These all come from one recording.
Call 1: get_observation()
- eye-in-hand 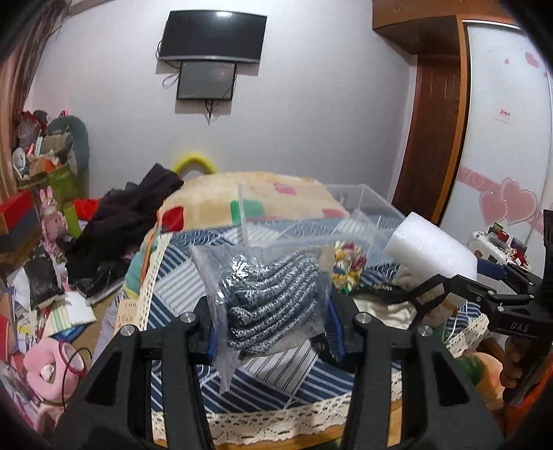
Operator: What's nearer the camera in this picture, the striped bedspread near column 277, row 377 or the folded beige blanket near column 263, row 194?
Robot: striped bedspread
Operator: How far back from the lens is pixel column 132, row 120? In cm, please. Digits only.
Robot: 113
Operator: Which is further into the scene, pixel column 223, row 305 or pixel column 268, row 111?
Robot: pixel column 268, row 111
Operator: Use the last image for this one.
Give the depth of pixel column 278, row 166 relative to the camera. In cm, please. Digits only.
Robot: 170
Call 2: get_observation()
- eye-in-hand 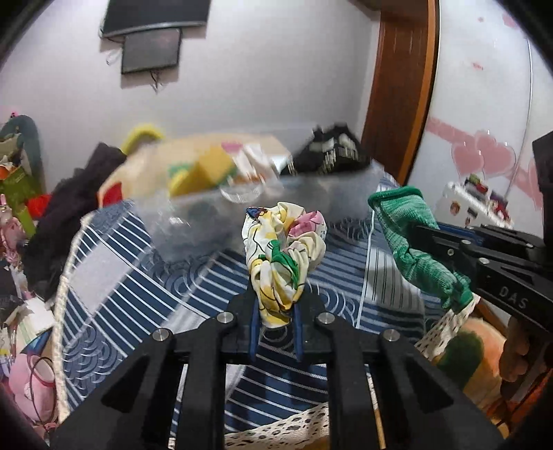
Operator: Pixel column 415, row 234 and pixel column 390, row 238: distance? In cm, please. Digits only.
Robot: 2
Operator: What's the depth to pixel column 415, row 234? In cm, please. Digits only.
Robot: 14
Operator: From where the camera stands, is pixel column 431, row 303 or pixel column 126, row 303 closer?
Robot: pixel column 126, row 303
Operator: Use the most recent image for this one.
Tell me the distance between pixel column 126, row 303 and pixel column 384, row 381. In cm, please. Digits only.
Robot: 20
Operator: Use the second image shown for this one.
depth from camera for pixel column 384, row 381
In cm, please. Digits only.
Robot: 5
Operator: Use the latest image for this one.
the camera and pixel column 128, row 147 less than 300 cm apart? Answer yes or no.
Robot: Yes
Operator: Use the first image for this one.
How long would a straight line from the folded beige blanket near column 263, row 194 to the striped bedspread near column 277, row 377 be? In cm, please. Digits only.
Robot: 29
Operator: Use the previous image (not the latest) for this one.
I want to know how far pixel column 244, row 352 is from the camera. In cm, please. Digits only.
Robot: 8
